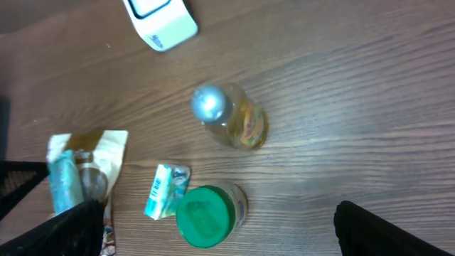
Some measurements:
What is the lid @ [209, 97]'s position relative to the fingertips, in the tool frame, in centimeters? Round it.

1 left, 2 up, 11 forward

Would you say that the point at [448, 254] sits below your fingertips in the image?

yes

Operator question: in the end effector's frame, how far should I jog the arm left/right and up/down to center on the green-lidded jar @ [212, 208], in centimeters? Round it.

2 left, 12 down

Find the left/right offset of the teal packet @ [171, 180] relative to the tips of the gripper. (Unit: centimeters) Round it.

8 left

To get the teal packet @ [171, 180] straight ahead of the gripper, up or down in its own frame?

down

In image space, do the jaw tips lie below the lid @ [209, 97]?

yes

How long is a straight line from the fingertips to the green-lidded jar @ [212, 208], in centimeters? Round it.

17

